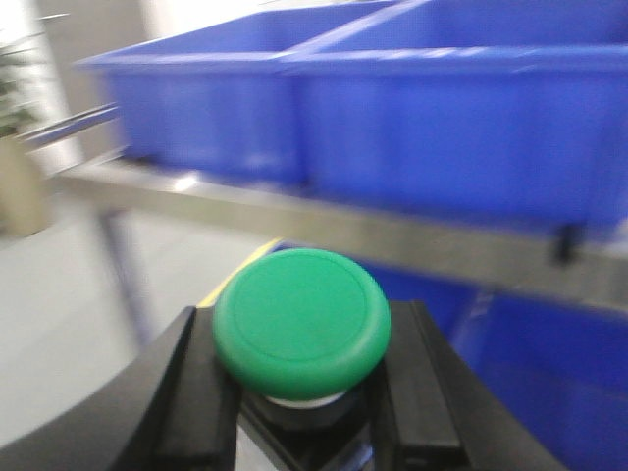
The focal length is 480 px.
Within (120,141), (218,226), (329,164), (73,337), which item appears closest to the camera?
(329,164)

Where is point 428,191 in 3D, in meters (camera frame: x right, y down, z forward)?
(0.136, -0.026, 0.528)

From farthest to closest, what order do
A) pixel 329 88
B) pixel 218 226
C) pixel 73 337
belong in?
pixel 73 337
pixel 218 226
pixel 329 88

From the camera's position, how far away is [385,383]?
0.088 metres

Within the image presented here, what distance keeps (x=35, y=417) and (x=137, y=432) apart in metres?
1.941

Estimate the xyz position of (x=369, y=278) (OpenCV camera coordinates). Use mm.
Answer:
(14, 14, 105)

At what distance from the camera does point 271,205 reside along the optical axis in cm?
62.4

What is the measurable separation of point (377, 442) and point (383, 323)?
0.87 inches

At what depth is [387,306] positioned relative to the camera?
0.330 feet

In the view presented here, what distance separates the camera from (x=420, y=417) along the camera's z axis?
0.260 feet

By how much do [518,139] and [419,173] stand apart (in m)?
0.107

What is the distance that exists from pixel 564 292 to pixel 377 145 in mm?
238

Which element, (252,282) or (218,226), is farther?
(218,226)

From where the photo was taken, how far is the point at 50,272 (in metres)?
2.510

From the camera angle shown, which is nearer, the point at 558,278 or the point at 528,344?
the point at 558,278

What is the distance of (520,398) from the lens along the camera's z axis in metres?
0.866

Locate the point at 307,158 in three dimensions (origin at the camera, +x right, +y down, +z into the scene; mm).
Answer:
(5, -72, 602)

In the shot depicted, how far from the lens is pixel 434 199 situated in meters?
0.527

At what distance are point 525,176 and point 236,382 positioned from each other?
442mm

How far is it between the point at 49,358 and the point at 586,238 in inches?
79.20

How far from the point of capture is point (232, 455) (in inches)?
3.31

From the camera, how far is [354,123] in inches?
21.17

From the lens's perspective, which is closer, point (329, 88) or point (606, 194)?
point (606, 194)
